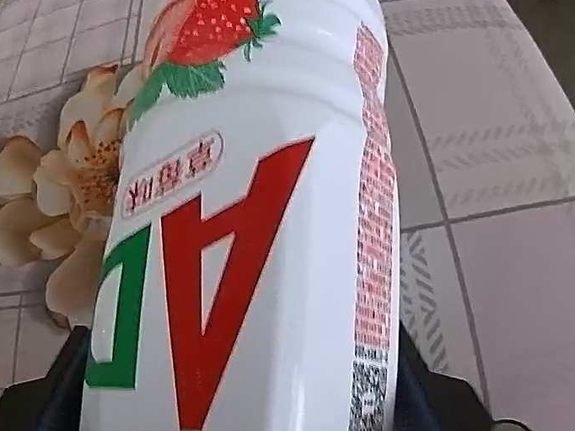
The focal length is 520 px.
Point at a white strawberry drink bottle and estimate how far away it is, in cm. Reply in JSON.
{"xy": [237, 412], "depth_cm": 7.4}
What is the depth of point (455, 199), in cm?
13.6
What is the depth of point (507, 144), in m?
0.14
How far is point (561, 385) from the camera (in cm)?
10.3
